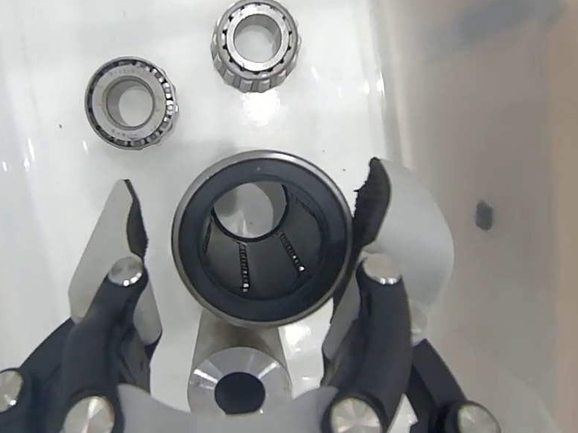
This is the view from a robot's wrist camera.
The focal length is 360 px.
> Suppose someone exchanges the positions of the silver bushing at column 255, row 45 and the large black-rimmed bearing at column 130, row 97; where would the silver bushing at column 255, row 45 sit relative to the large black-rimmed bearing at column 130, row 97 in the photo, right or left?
Left.
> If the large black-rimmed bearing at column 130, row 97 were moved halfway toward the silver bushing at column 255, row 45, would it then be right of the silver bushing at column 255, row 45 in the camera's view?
No.
